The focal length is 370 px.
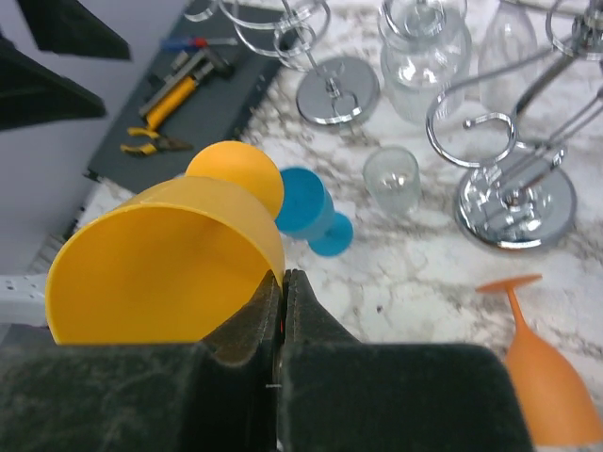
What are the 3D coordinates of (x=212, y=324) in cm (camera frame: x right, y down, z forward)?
(-4.4, 4.5, 17.5)

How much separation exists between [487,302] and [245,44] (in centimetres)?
59.9

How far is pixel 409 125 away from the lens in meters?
0.591

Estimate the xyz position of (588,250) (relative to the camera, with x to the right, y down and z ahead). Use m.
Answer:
(0.357, 0.027, 0.459)

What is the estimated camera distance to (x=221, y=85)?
69.8 centimetres

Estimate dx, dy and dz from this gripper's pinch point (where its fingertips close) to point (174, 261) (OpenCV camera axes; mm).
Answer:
(-57, -4, 30)

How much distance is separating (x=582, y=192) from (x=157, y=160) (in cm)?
68.6

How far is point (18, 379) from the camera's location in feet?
0.103

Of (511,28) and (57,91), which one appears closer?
(57,91)

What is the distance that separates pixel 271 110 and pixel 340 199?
23.5 cm

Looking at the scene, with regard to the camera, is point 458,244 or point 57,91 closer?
point 57,91

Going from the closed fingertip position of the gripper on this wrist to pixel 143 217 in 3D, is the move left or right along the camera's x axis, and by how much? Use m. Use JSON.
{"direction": "left", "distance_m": 0.064}

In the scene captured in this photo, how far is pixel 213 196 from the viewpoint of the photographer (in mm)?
131

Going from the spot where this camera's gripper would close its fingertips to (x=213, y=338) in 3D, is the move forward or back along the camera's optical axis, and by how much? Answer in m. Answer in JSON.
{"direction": "back", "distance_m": 0.067}

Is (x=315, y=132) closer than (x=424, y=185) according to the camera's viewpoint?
No

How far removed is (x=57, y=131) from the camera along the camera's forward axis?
735 mm

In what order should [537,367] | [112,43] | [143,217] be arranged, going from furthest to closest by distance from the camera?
1. [537,367]
2. [112,43]
3. [143,217]

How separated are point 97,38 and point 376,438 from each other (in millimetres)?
380

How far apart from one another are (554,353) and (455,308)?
122 mm

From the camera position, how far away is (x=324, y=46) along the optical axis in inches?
27.46

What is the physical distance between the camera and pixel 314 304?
104 millimetres

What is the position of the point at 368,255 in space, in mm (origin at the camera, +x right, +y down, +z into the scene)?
(96, 40, 553)

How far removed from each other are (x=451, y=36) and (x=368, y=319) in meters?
0.385

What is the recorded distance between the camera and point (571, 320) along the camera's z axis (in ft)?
1.457

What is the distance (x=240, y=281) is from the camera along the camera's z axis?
0.610 feet

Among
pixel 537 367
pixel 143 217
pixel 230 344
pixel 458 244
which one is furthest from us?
pixel 458 244

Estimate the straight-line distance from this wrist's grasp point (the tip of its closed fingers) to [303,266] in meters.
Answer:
0.434
